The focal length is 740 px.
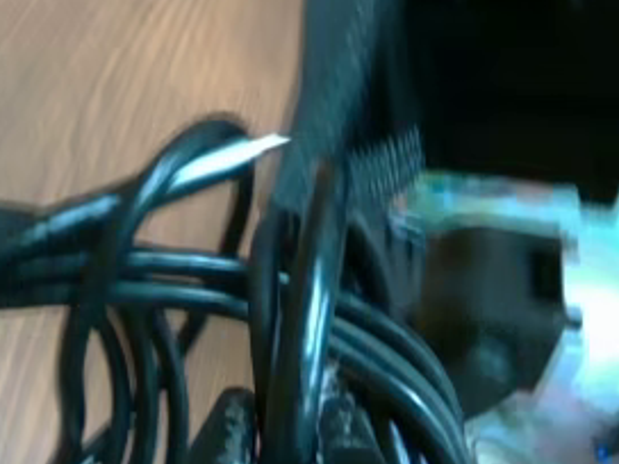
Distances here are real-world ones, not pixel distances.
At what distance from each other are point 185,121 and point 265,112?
7.4 centimetres

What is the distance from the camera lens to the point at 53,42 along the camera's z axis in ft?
1.57

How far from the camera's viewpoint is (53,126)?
44.8 centimetres

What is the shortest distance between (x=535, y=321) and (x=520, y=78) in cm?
19.8

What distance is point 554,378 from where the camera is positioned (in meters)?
0.36

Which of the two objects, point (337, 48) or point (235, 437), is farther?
point (337, 48)

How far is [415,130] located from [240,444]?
11.7cm

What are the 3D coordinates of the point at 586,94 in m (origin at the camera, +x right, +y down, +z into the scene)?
(0.063, -0.032, 0.167)

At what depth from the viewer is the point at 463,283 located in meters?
0.36

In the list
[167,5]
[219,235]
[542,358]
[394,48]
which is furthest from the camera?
[167,5]

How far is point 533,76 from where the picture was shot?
0.560ft

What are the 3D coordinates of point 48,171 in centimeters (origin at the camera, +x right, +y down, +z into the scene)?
(-15.3, -3.6, 43.2)

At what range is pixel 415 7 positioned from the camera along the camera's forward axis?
17.7cm

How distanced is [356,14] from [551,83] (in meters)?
0.05

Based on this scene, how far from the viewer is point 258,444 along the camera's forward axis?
0.279ft

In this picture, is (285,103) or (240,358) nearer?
(240,358)

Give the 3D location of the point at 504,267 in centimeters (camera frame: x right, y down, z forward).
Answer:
(9.6, 1.7, 36.8)

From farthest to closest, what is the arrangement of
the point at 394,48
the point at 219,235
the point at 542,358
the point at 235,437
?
the point at 219,235
the point at 542,358
the point at 394,48
the point at 235,437

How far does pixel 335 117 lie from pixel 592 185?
0.246ft

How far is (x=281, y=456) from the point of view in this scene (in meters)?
0.08

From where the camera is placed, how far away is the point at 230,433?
0.08m

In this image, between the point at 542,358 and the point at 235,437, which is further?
the point at 542,358

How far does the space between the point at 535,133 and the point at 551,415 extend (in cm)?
160.8
